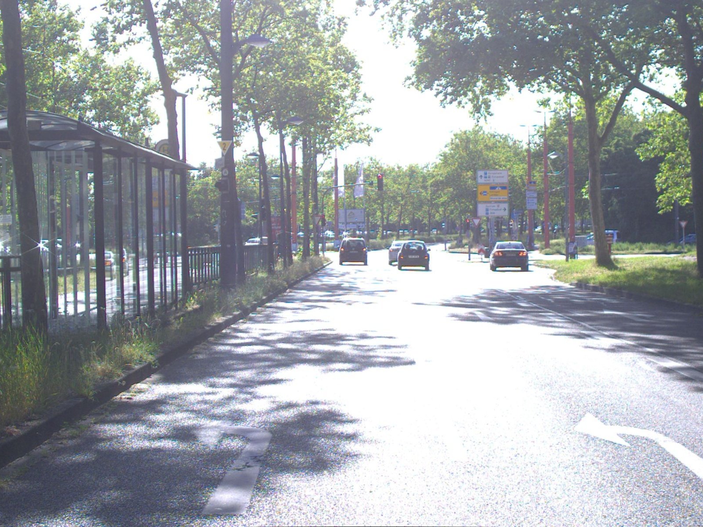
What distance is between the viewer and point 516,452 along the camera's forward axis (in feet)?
34.9

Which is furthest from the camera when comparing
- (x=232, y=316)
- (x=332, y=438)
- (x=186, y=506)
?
(x=232, y=316)

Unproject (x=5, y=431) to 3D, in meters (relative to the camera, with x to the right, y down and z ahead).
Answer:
(-2.36, 1.14, 10.27)

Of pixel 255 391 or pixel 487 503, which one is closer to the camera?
pixel 487 503

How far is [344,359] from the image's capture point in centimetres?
1849

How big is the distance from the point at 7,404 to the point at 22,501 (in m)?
1.86

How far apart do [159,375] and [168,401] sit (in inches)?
94.4

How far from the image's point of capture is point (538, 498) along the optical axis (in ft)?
28.9

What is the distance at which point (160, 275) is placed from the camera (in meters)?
21.7

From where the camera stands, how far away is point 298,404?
44.1 ft

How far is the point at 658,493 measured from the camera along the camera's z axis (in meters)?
8.98

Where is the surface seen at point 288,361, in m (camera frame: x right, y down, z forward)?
(-0.76, 1.18, 18.23)

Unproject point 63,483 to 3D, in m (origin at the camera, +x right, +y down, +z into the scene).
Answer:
(-1.75, 1.33, 9.17)

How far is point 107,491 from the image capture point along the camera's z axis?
8.88 meters

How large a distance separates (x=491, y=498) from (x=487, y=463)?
1354 millimetres

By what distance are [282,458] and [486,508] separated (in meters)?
2.18

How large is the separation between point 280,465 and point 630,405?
187 inches

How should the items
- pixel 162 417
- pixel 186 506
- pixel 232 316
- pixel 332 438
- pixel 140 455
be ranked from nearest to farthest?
pixel 186 506, pixel 140 455, pixel 332 438, pixel 162 417, pixel 232 316

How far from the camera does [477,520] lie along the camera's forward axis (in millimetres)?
8061

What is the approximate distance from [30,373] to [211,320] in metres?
11.5

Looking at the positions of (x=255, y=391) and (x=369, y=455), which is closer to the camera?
(x=369, y=455)

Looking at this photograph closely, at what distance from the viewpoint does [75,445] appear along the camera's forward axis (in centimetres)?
1079

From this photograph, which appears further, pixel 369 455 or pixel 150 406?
pixel 150 406
